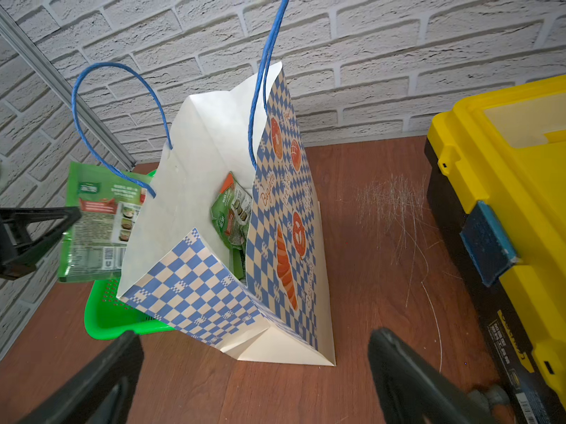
Prompt: Sighting down the gripper, is the bag at pixel (217, 317) within 4.1 cm of that line? Reply YES or NO.
Response: NO

Prompt: Is the bag at pixel (217, 317) beyond where the jaws end up after a 6 cm advance along their pointing direction? Reply YES or NO.
Response: YES

